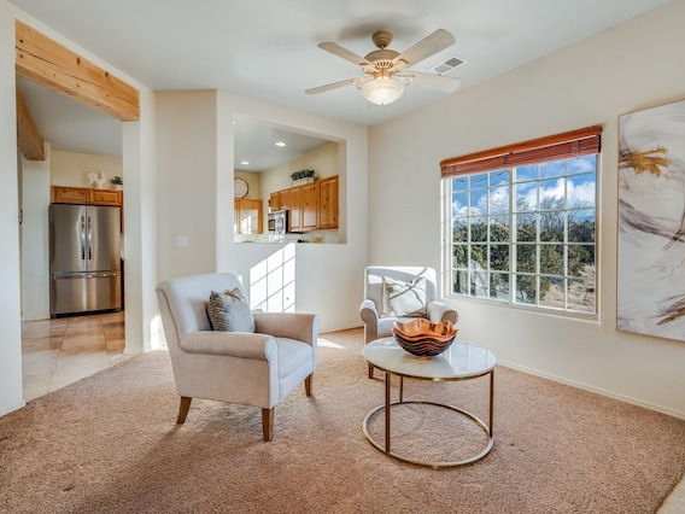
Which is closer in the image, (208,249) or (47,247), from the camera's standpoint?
(208,249)

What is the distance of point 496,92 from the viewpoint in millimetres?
3369

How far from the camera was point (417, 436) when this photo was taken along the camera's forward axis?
2.10 meters

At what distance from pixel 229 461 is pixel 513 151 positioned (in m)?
3.21

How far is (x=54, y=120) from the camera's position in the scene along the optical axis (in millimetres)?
4564

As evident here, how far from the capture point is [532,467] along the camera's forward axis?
1.80 m

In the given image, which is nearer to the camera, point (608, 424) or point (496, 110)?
point (608, 424)

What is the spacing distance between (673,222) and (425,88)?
234 centimetres

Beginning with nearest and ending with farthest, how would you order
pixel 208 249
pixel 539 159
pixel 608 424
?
pixel 608 424 < pixel 539 159 < pixel 208 249

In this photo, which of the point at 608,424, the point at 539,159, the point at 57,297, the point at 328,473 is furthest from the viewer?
the point at 57,297

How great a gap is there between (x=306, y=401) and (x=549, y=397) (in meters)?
1.77

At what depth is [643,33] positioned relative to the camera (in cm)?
247

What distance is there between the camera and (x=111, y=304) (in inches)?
235

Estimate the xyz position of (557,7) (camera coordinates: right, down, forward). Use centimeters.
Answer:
(144, -166, 241)

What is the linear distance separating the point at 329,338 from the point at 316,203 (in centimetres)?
218

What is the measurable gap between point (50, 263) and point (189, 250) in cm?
331

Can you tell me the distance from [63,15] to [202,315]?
234 cm

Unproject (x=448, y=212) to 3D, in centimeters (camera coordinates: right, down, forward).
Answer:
(115, -48, 394)

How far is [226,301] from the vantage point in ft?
7.69

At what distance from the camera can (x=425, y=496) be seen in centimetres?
160

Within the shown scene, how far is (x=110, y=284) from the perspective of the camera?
5961 mm

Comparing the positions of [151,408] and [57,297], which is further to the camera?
[57,297]

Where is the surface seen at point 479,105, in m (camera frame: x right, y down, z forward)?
(1.33, -1.47, 3.52)
